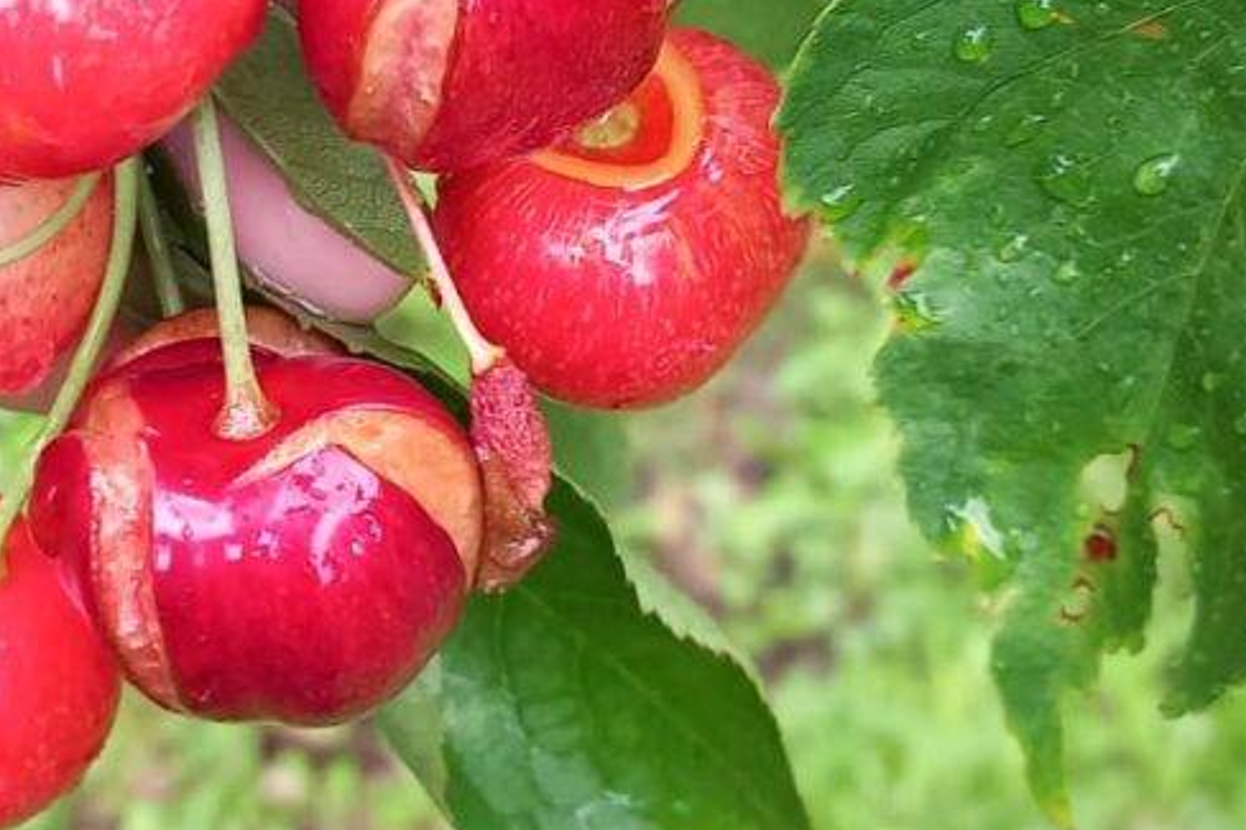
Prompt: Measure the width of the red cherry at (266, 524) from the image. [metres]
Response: About 0.023 m.

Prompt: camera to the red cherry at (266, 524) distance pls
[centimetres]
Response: About 17.5 cm.

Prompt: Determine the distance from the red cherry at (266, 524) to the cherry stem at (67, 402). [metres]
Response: About 0.020 m.

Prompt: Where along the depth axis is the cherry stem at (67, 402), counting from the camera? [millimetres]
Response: About 190 mm.

